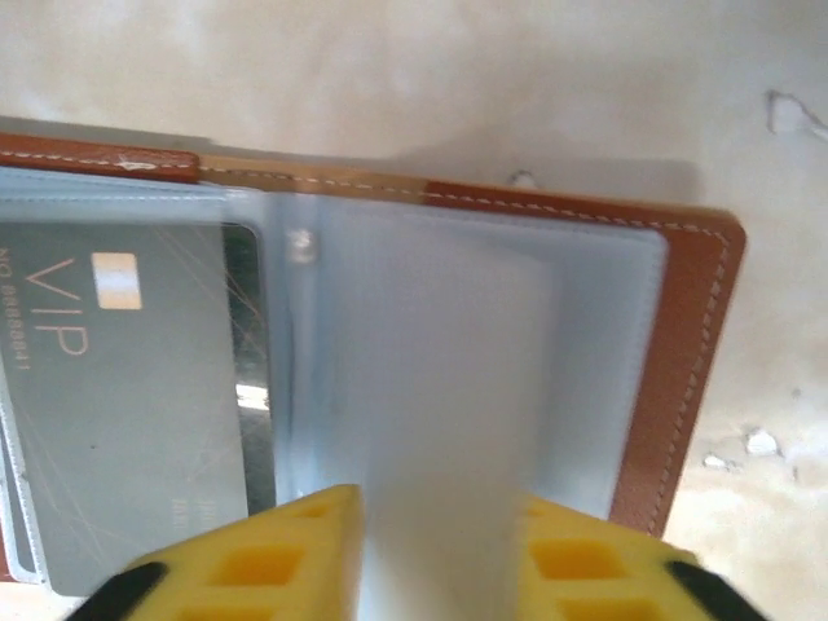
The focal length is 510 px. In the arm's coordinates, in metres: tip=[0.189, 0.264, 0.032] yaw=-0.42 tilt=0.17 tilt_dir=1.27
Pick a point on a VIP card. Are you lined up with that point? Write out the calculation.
VIP card: at (118, 390)
Where the gripper would land: (418, 461)
Offset right in the image ≈ -0.061 m
Offset up in the image ≈ 0.017 m
Image right, in the arm's axes = (cos(yaw), sin(yaw)) = (cos(-0.42), sin(-0.42)) = (0.913, -0.408)
Image up, in the arm's axes = (-sin(yaw), cos(yaw)) = (0.408, 0.913)
Move = offset right × image right + offset up × image up = -0.061 × (0.913, -0.408) + 0.017 × (0.408, 0.913) = (-0.049, 0.040) m
Target = tip + move = (0.189, 0.264) + (-0.049, 0.040) = (0.140, 0.304) m
Distance to move = √((-0.049)² + 0.040²) = 0.063 m
Lined up (within 0.02 m)? 0.063 ≥ 0.02, so no
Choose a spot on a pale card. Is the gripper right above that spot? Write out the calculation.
Pale card: at (446, 390)
Where the gripper would land: (418, 461)
Offset right in the image ≈ 0.005 m
Offset up in the image ≈ 0.015 m
Image right, in the arm's axes = (cos(yaw), sin(yaw)) = (cos(-0.42), sin(-0.42)) = (0.913, -0.408)
Image up, in the arm's axes = (-sin(yaw), cos(yaw)) = (0.408, 0.913)
Move = offset right × image right + offset up × image up = 0.005 × (0.913, -0.408) + 0.015 × (0.408, 0.913) = (0.011, 0.012) m
Target = tip + move = (0.189, 0.264) + (0.011, 0.012) = (0.200, 0.276) m
Distance to move = √(0.011² + 0.012²) = 0.016 m
Lined up (within 0.02 m)? 0.016 < 0.02, so yes
